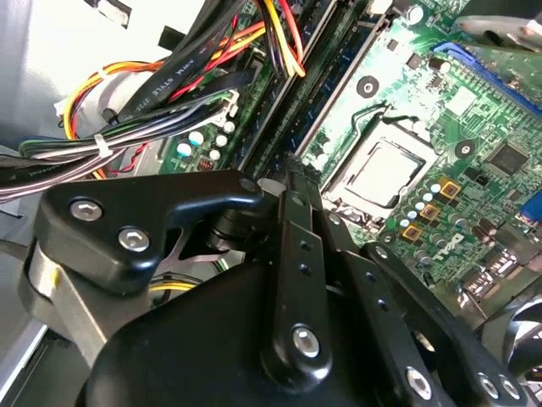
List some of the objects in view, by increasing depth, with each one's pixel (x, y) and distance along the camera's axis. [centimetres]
- multicolored cable bundle: [180, 96], 12.4 cm
- green motherboard: [215, 149], 18.0 cm
- green motherboard: [488, 148], 20.0 cm

